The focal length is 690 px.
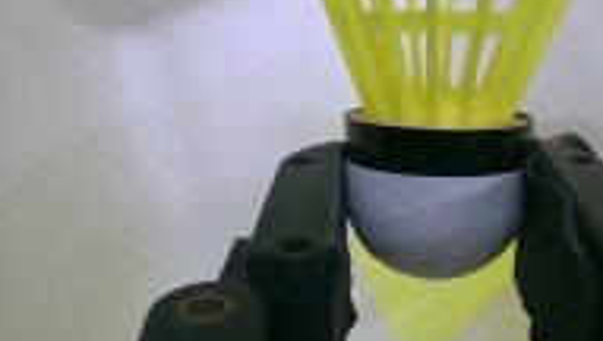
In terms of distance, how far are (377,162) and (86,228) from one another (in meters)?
0.148

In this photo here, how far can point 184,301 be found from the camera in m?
0.078

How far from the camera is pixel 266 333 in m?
0.079

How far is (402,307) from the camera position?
0.205 meters

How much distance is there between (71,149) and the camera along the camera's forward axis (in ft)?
0.745

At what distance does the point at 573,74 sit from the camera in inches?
8.31

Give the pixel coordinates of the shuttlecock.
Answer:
(440,86)

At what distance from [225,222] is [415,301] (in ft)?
0.210

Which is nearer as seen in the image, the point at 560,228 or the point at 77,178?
the point at 560,228

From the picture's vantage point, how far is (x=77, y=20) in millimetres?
231

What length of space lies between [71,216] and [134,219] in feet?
0.064

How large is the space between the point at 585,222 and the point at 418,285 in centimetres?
12.6

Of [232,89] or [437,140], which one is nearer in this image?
[437,140]

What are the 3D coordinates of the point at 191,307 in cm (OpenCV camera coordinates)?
(-1.2, 1.5, 7.8)

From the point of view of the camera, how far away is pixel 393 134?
3.76 inches

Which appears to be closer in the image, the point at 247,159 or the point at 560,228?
the point at 560,228

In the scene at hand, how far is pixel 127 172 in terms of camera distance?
225 millimetres

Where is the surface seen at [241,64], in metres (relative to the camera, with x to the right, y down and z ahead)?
(-0.018, -0.033, 0.225)
